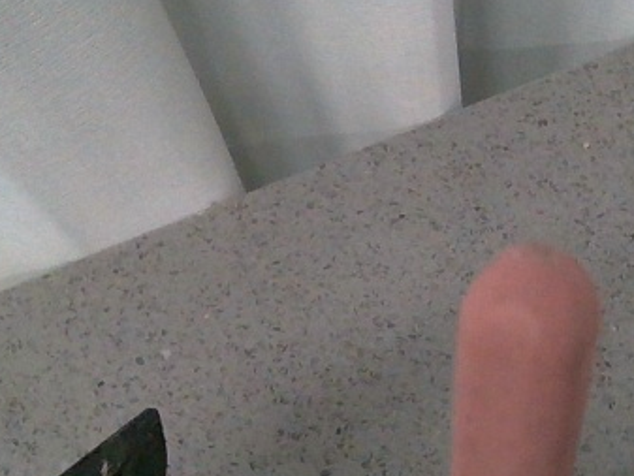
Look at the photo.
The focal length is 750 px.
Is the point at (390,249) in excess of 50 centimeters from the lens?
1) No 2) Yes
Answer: 1
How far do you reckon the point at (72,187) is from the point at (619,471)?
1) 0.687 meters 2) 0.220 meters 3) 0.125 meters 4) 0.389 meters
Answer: 2
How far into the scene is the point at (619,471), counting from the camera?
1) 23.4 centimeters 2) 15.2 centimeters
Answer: 1
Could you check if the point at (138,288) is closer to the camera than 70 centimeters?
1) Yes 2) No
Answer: 1
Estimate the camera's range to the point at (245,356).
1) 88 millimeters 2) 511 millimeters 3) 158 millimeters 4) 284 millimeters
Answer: 4
